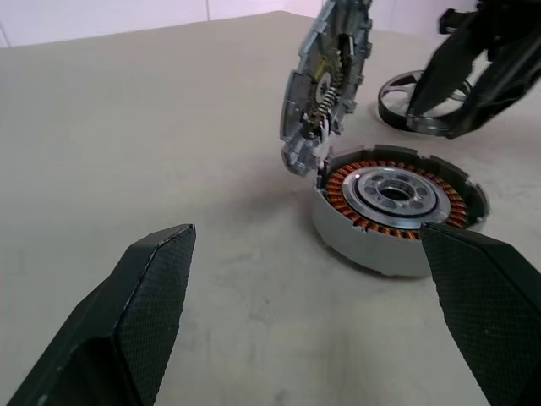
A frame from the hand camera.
the round copper-wound motor housing located at (394, 199) vs the spot at pixel (343, 392) closest = spot at pixel (343, 392)
the ribbed silver-grey lid located at (325, 79) distance to camera (cm) = 13.3
3D dist the ribbed silver-grey lid located at (325, 79) to the spot at pixel (515, 328) (cm) = 10.6
camera-to-spot at pixel (500, 36) distance (cm) = 16.9
depth to the spot at pixel (515, 328) (cm) = 6.1
3D distance between the round copper-wound motor housing located at (394, 199) and the spot at pixel (359, 171) (cm) = 2.3
